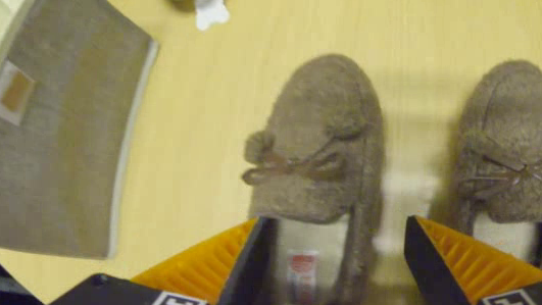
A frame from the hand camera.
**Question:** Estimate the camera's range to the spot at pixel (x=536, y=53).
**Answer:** 0.21 m

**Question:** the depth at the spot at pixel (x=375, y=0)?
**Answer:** 0.28 m

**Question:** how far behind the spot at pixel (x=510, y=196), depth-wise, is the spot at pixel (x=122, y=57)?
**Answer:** 0.16 m

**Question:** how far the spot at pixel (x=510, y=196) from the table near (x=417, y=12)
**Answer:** 0.22 m

